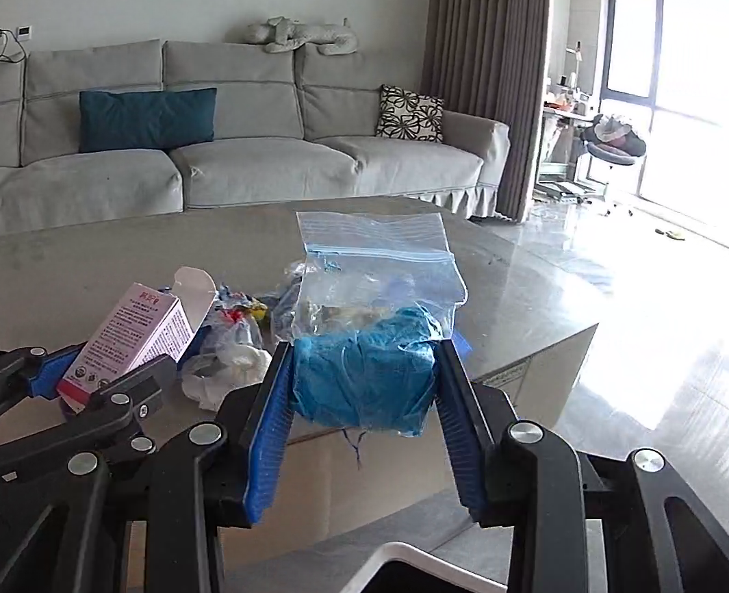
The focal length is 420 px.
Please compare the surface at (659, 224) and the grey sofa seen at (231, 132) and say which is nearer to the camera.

The grey sofa seen at (231, 132).

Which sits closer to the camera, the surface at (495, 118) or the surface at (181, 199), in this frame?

The surface at (181, 199).

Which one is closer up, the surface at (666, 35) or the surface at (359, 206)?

The surface at (359, 206).

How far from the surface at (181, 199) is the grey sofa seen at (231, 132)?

0.64 m.

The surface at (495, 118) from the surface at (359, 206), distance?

1.69 m.

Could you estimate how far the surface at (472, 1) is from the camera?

2.09 m.

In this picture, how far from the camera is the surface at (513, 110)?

2.10 m.

